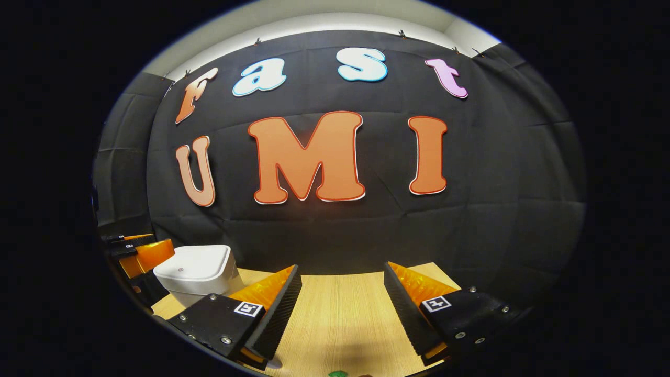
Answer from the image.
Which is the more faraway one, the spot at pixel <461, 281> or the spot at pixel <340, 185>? the spot at pixel <461, 281>
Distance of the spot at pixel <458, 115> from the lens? 501 millimeters
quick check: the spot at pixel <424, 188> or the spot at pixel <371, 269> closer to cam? the spot at pixel <424, 188>
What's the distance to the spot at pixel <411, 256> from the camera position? 649 millimeters
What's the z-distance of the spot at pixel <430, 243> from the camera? 635 millimeters
